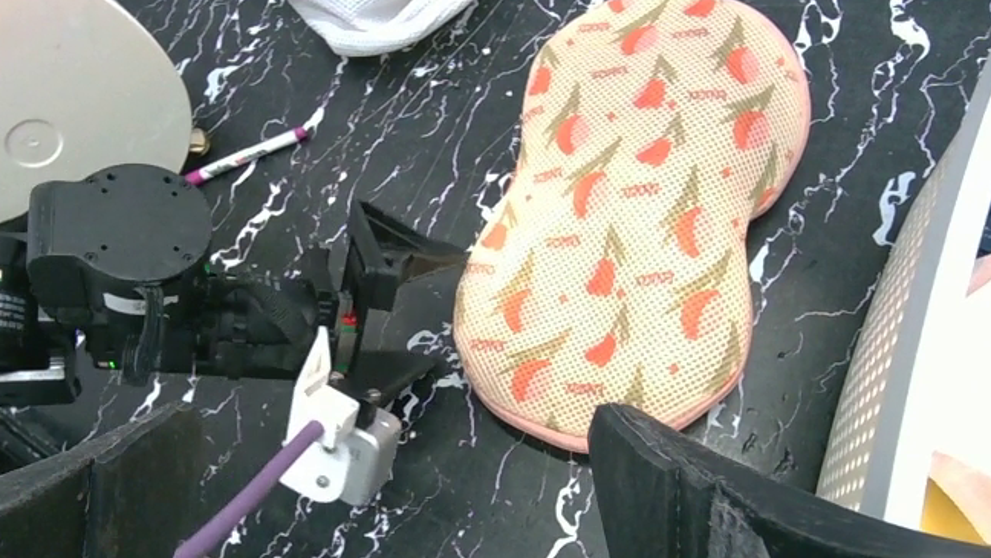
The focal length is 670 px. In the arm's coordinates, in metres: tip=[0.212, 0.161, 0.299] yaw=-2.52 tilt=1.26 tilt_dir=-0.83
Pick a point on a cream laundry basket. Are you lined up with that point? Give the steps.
Cream laundry basket: at (945, 236)
Where the gripper would land, going straight down: (566, 521)
Gap right in the image ≈ 0.151 m
Gap up in the image ≈ 0.065 m
Image right, in the arm's axes = (cos(yaw), sin(yaw)) = (cos(-2.52), sin(-2.52)) = (-0.813, -0.582)
Image up, in the arm's axes = (-sin(yaw), cos(yaw)) = (0.582, -0.813)
Move = gap right × image right + gap up × image up = 0.151 × (-0.813, -0.582) + 0.065 × (0.582, -0.813) = (-0.085, -0.141) m
Goal = tip + move = (0.212, 0.161) + (-0.085, -0.141) = (0.127, 0.020) m
Distance to move = √((-0.085)² + (-0.141)²) = 0.165 m
Lined up (within 0.02 m)? 0.165 ≥ 0.02, so no
